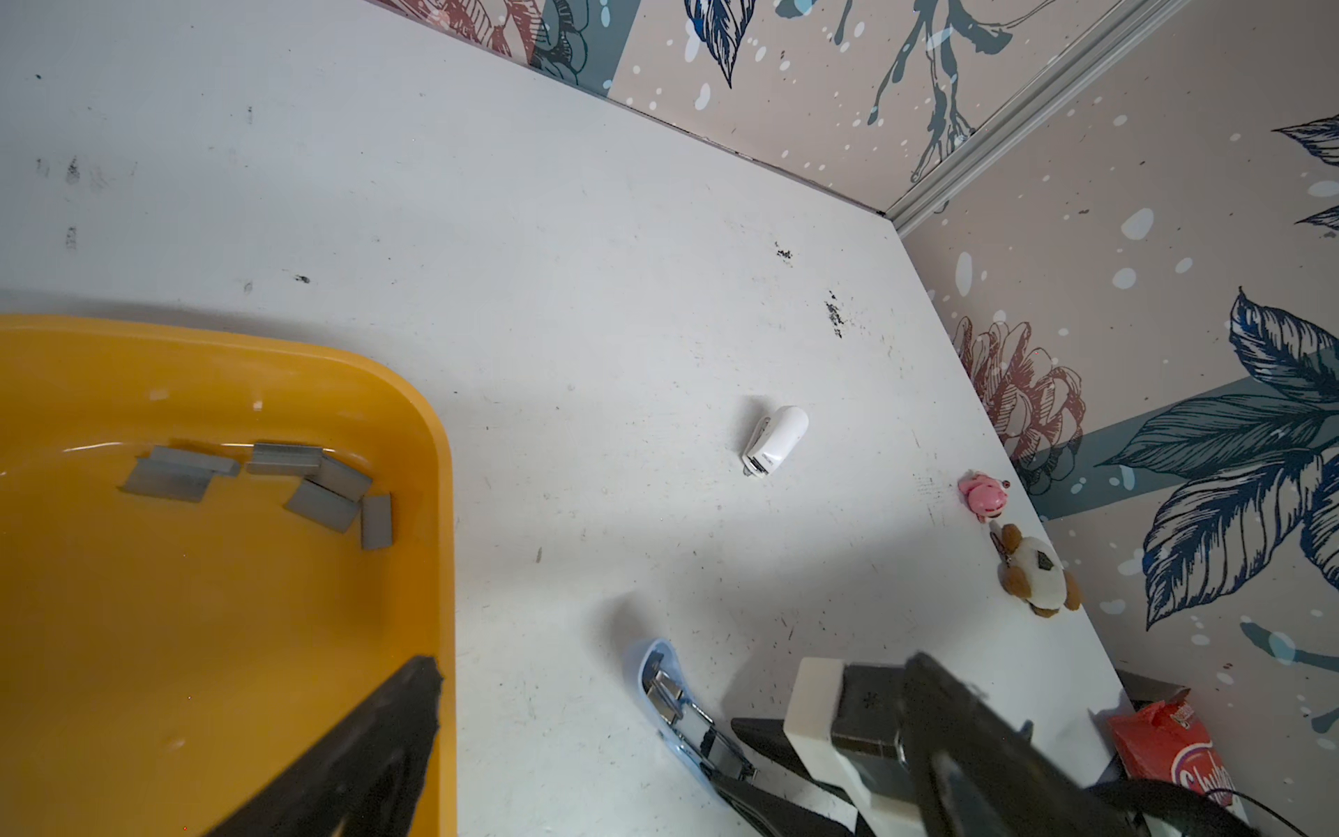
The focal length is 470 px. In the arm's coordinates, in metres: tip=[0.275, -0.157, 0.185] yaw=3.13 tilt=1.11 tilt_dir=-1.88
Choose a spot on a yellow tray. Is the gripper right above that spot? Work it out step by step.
Yellow tray: pixel (202, 629)
Going straight down, the gripper lands at: (467, 708)
Gap right in the picture ~ -0.104 m
Gap up in the picture ~ 0.023 m
Picture right, in the arm's axes = (cos(yaw), sin(yaw)) = (cos(3.13), sin(3.13)) = (-1.000, 0.012)
Picture up, in the arm's axes = (-sin(yaw), cos(yaw)) = (-0.012, -1.000)
Move = gap right * picture right + gap up * picture up = -0.104 * (-1.000, 0.012) + 0.023 * (-0.012, -1.000) = (0.104, -0.024) m
Target = tip + move = (0.275, -0.157) + (0.104, -0.024) = (0.379, -0.181) m
Distance to move = sqrt(0.104**2 + (-0.024)**2) = 0.107 m
Lined up (within 0.02 m)? 0.107 >= 0.02, so no
